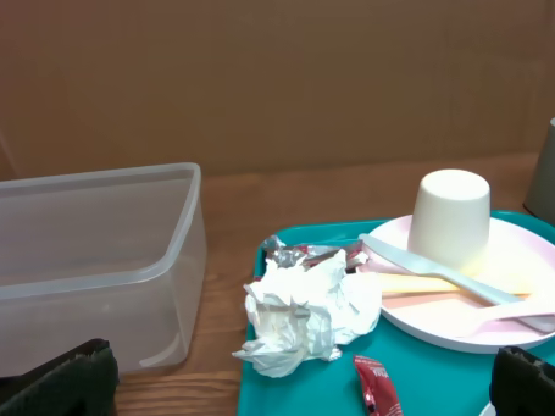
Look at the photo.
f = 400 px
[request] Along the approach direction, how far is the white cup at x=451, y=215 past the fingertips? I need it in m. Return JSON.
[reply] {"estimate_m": 0.226}
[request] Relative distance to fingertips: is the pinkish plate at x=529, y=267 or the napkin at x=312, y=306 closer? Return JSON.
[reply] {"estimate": "napkin"}
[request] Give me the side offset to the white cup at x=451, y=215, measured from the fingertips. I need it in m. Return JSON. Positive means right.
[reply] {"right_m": 0.122}
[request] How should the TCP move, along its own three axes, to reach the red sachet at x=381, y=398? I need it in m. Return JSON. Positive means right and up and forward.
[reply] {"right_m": 0.048, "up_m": -0.135, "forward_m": 0.101}
